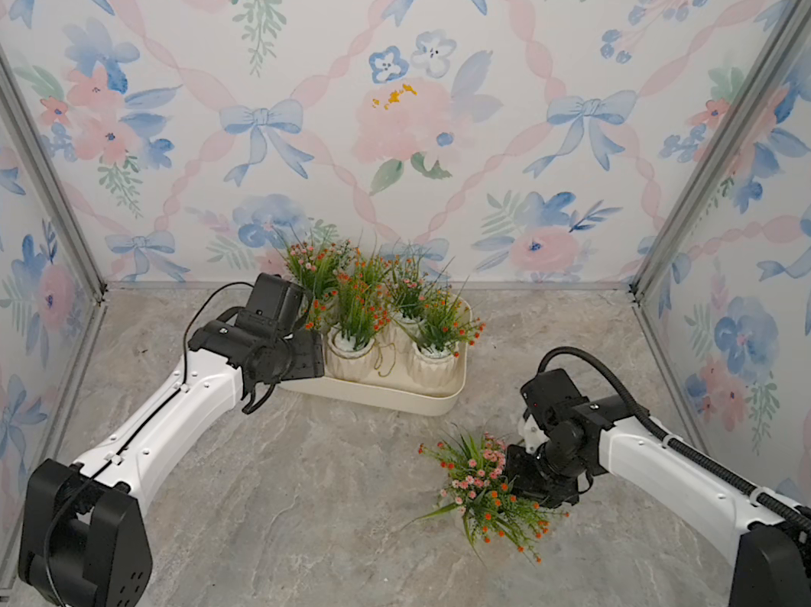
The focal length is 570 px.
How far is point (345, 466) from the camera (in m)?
0.966
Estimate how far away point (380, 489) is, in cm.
94.8
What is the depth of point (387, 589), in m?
0.848
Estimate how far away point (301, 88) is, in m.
0.945
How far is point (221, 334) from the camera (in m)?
0.617
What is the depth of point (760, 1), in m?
0.834
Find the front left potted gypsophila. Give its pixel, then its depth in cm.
(444, 319), 98.3 cm
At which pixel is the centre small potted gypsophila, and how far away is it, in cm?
(407, 286), 103.9 cm
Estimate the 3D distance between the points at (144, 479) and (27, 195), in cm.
76.7
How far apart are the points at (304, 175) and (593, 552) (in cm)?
80.7
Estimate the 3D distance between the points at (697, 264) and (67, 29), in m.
1.176
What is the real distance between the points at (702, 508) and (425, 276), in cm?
63.3
